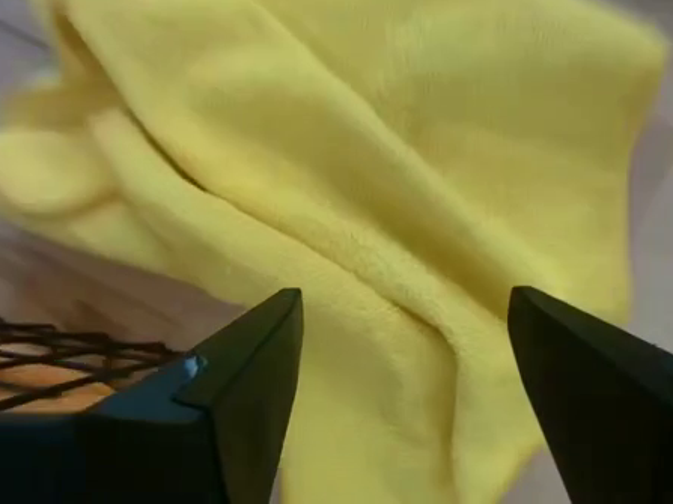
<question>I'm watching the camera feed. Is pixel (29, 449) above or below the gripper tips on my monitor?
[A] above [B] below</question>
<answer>B</answer>
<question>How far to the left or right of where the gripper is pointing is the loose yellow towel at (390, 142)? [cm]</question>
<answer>Left 0.4 centimeters</answer>
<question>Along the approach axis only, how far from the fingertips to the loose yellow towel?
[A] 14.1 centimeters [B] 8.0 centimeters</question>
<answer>B</answer>
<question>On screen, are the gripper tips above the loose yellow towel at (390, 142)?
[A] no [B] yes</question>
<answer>A</answer>
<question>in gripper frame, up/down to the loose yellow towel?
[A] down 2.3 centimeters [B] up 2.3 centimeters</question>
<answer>B</answer>
